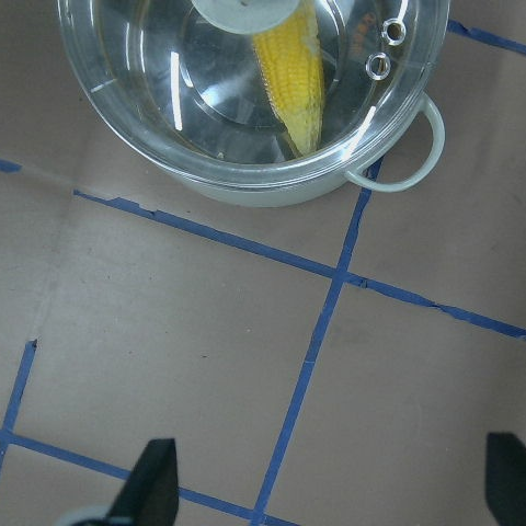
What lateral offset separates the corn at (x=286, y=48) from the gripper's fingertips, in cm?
Left by 1.5 cm.
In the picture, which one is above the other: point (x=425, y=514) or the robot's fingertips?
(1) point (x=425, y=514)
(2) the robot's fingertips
2
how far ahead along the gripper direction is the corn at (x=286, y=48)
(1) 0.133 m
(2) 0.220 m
2
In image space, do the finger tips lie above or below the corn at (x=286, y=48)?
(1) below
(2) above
1
